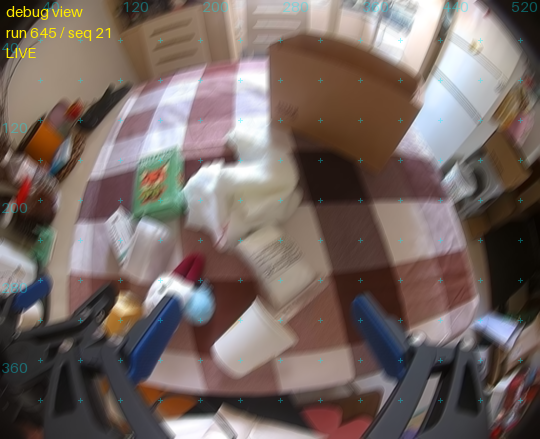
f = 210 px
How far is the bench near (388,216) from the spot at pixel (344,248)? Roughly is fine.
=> The distance is about 3 in.
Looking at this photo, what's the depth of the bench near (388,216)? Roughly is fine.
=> The depth is 9 in.
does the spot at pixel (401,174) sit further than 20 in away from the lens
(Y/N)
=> N
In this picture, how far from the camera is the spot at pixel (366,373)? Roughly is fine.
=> Approximately 7 in.
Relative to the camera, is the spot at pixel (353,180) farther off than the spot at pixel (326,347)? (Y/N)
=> Y
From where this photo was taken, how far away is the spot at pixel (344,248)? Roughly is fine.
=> About 9 in.
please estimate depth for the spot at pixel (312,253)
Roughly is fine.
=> Around 9 in.
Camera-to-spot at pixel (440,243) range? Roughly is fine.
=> Around 9 in.
